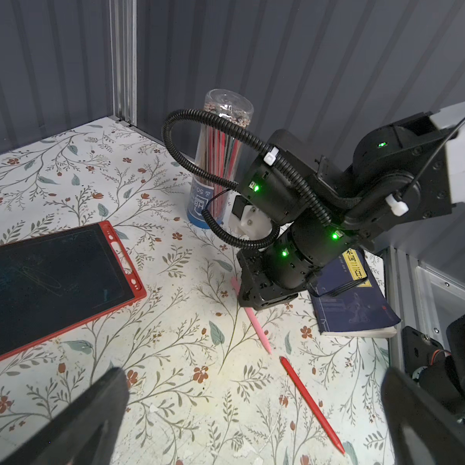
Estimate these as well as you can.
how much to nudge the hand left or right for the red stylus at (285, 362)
1.7 in to the right
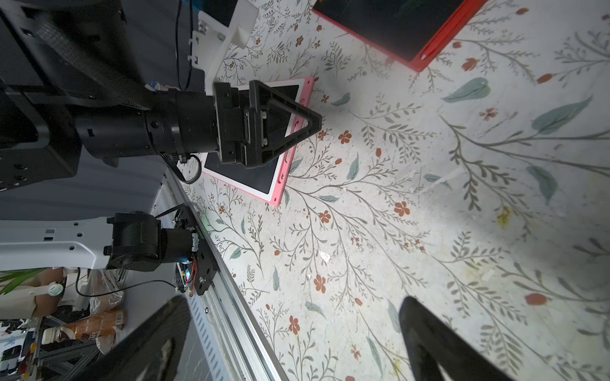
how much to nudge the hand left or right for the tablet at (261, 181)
2.3 in to the left
